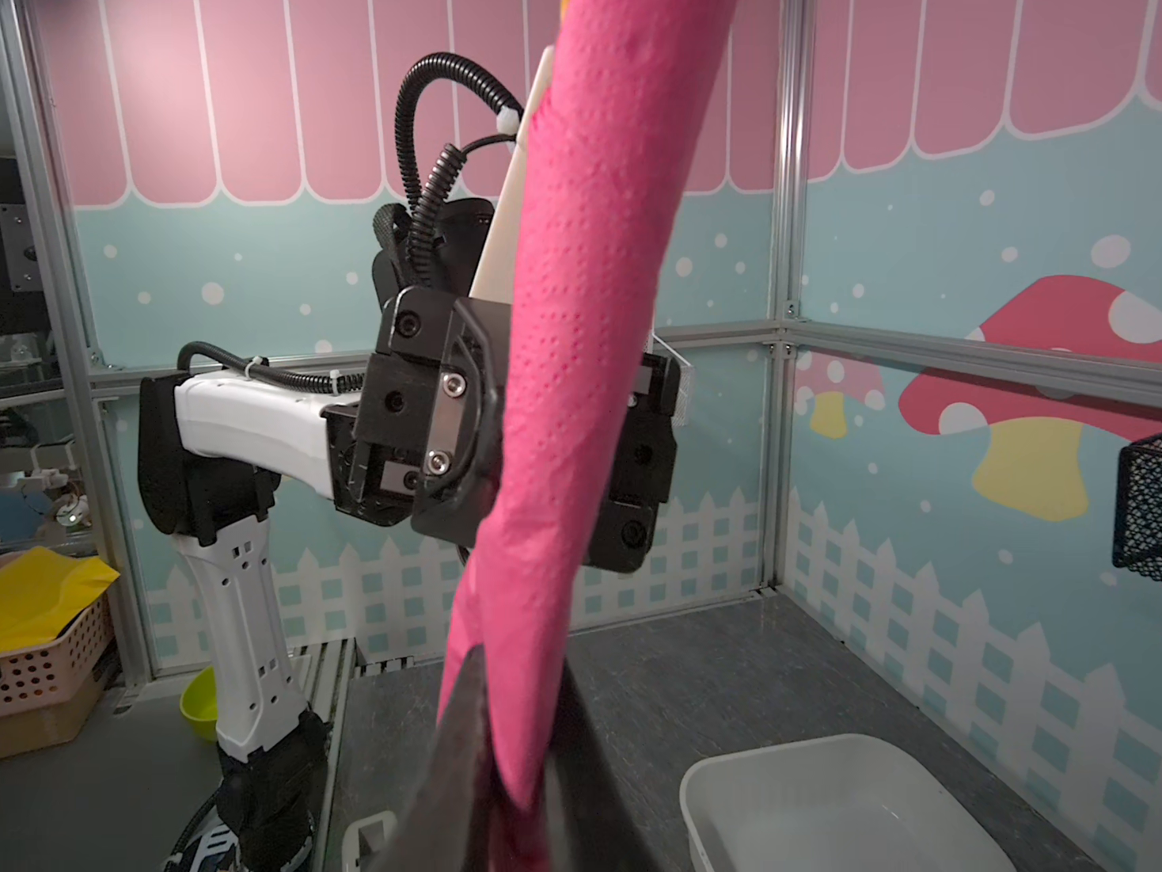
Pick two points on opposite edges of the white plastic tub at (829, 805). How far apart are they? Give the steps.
Actual size ≈ 24.5 cm
Edge pixels: (681, 803), (958, 803)
Apparent size = 958 − 681 = 277 px
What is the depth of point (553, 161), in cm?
6.1
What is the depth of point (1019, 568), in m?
0.577
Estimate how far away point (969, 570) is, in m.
0.630
